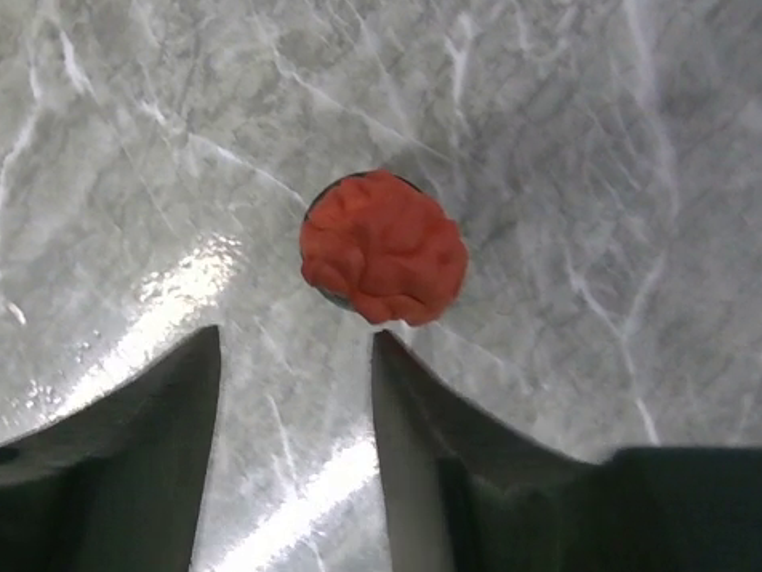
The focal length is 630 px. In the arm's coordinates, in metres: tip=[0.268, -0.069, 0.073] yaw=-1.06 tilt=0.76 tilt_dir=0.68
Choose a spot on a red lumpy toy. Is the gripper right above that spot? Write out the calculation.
Red lumpy toy: at (383, 249)
Where the gripper would land: (333, 297)
Error right in the image ≈ 0.020 m
Error up in the image ≈ 0.022 m
Image right, in the arm's axes = (cos(yaw), sin(yaw)) = (cos(-1.06), sin(-1.06)) = (0.489, -0.872)
Image up, in the arm's axes = (-sin(yaw), cos(yaw)) = (0.872, 0.489)
Move = error right × image right + error up × image up = 0.020 × (0.489, -0.872) + 0.022 × (0.872, 0.489) = (0.029, -0.007) m
New position = tip + move = (0.268, -0.069) + (0.029, -0.007) = (0.297, -0.076) m
Distance to move = √(0.029² + (-0.007)²) = 0.030 m
Lined up (within 0.02 m)? 0.030 ≥ 0.02, so no
